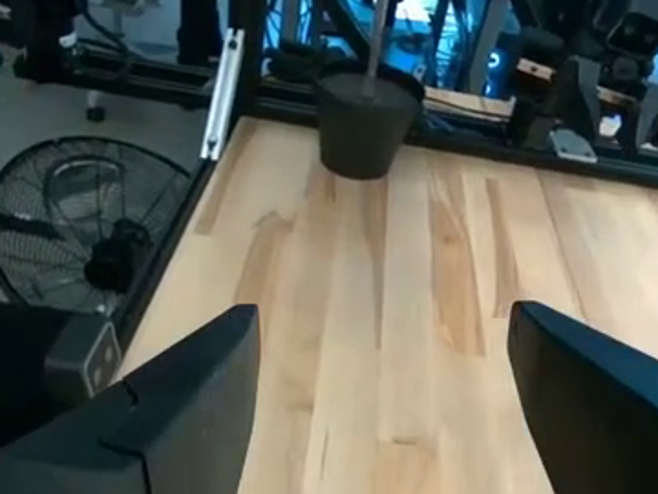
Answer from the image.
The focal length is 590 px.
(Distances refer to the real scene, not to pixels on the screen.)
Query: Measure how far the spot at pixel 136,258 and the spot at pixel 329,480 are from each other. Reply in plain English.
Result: It's about 93.2 cm.
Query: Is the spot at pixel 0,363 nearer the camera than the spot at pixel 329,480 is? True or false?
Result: false
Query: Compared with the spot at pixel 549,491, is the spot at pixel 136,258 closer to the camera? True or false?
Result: false
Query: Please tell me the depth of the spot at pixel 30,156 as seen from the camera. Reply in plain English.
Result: Somewhere near 116.2 cm.
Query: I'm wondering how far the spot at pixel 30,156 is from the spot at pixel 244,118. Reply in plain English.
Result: Best guess: 64.0 cm.
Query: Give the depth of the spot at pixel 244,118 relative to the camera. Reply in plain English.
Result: Maybe 73.2 cm.
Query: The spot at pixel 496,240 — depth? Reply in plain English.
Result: About 60.9 cm from the camera.
